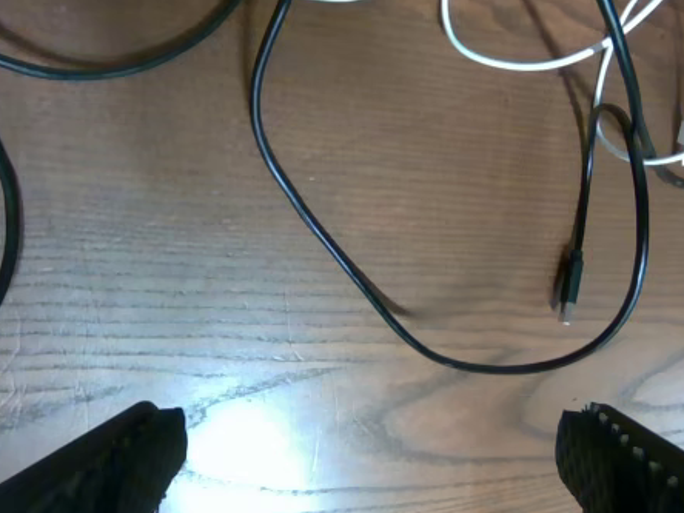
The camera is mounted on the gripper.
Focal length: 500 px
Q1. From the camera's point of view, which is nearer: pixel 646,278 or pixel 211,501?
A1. pixel 211,501

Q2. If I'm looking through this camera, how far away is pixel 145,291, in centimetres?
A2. ~23.3 centimeters

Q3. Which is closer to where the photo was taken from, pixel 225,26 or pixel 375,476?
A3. pixel 225,26

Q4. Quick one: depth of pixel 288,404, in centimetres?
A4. ~26.5 centimeters

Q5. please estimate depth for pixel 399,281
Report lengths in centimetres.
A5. ~27.1 centimeters

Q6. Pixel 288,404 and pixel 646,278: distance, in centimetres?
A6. ~25.2 centimeters

